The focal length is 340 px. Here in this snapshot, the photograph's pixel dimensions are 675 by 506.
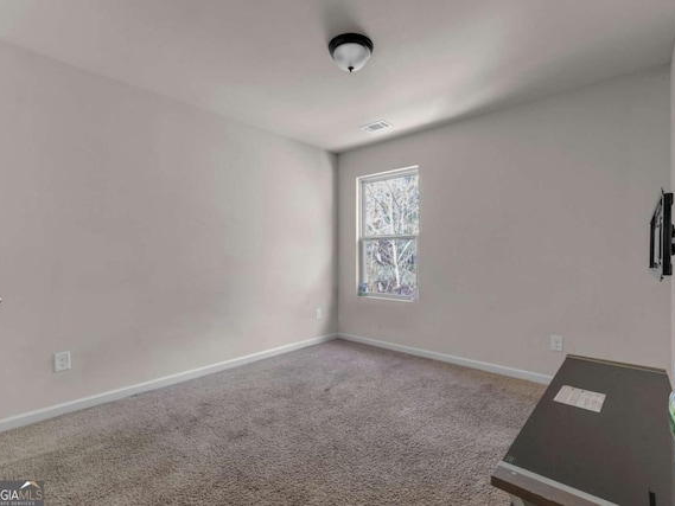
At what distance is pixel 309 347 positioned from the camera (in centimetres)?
407

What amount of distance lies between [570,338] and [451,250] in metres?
1.25

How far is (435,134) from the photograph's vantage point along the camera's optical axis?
3567 mm

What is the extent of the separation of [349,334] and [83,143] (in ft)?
10.9

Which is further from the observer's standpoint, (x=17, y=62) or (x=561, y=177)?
(x=561, y=177)

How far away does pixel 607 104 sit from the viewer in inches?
100

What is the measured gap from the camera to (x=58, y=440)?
6.96 feet

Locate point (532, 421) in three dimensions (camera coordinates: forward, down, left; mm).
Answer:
(1012, 508, -587)

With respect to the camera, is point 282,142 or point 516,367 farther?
point 282,142

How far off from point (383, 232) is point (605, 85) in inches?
95.5

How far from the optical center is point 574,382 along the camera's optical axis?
50.5 inches

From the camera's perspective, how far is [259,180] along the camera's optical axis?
3662 millimetres

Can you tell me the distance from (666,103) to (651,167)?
448 mm

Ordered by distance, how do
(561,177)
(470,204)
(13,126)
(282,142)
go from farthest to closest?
(282,142) → (470,204) → (561,177) → (13,126)

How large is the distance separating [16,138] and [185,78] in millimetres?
1159

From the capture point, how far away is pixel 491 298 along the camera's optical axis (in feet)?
10.3

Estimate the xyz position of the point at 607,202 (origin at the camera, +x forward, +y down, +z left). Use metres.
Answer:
(2.55, -0.39, -2.07)

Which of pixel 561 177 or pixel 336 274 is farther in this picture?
pixel 336 274

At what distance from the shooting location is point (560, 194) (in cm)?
277

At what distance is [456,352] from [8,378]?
3501 millimetres

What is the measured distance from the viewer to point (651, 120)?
2385 millimetres

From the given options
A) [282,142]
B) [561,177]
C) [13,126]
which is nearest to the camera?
[13,126]

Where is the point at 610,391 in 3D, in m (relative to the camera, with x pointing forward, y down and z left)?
(1.20, 0.50, -0.98)
